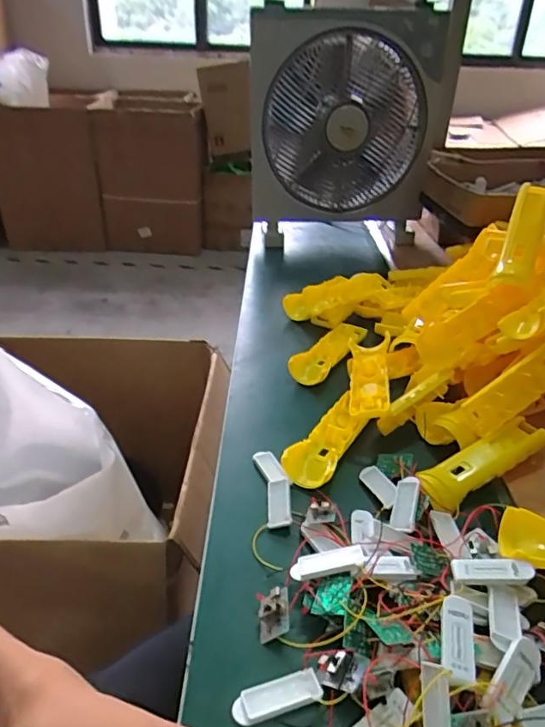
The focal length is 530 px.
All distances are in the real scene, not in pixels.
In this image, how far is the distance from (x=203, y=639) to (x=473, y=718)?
18.8 cm

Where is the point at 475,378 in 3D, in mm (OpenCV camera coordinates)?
(265, 19, 686)

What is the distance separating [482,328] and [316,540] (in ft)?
1.083

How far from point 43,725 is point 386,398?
0.419 m

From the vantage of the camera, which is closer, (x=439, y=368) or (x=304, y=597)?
(x=304, y=597)

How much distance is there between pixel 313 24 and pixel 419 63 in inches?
8.52

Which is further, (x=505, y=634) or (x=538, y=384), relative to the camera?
(x=538, y=384)

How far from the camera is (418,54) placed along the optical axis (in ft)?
3.309

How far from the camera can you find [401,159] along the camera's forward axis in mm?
1102

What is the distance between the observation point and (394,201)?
112.4 centimetres

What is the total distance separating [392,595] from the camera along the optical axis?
1.284 ft

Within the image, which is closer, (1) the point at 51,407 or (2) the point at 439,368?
(2) the point at 439,368

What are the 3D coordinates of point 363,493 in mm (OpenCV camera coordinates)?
(89, 128, 512)

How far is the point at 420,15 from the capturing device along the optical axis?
976 millimetres

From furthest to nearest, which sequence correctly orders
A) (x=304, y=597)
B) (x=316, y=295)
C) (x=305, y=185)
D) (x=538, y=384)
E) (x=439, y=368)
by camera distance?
(x=305, y=185) → (x=316, y=295) → (x=439, y=368) → (x=538, y=384) → (x=304, y=597)

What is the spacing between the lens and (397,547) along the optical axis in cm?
42.9

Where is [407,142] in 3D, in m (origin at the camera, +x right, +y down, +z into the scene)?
(0.274, -0.446, 1.085)

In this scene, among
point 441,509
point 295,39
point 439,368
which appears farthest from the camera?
point 295,39

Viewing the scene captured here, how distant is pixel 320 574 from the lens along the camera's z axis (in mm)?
403

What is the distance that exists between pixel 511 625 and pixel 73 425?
885 millimetres

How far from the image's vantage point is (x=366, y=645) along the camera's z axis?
1.177ft

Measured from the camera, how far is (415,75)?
1036 mm

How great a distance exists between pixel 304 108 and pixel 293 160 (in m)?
0.097
